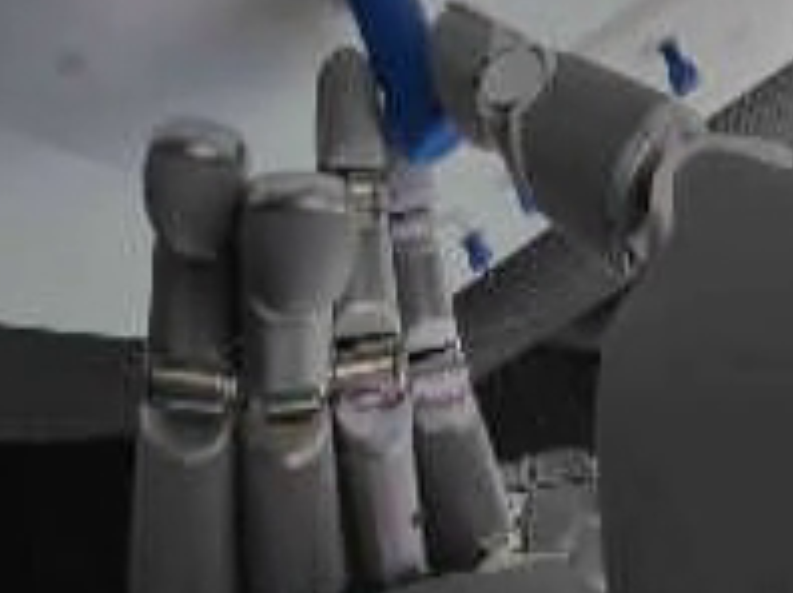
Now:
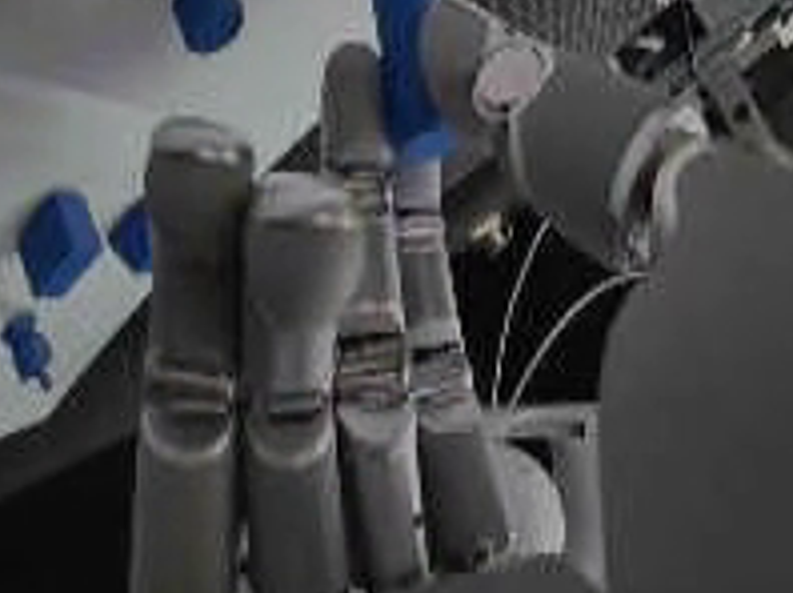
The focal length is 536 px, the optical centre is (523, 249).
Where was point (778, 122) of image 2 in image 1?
out of view
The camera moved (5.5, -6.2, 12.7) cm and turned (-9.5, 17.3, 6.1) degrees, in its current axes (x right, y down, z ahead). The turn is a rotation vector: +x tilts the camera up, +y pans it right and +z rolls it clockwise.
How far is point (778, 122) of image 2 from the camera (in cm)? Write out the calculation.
Match in image 1: out of view, so can't triangulate
Estimated depth ≈ 115.3 cm
